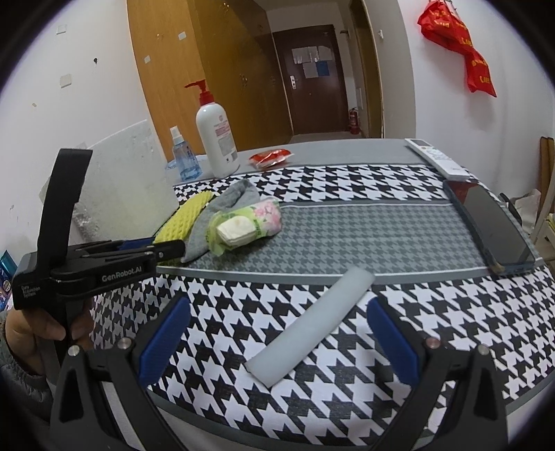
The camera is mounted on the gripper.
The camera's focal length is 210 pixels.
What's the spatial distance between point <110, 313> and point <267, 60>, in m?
They're about 3.28 metres apart.
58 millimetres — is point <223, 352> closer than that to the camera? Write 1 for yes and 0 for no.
0
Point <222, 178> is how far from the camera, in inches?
15 inches or so.
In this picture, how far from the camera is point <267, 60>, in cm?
Approximately 222 centimetres.
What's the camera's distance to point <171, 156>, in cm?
That's 153 centimetres.
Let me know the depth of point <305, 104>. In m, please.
The camera is 3.16 metres from point <305, 104>.
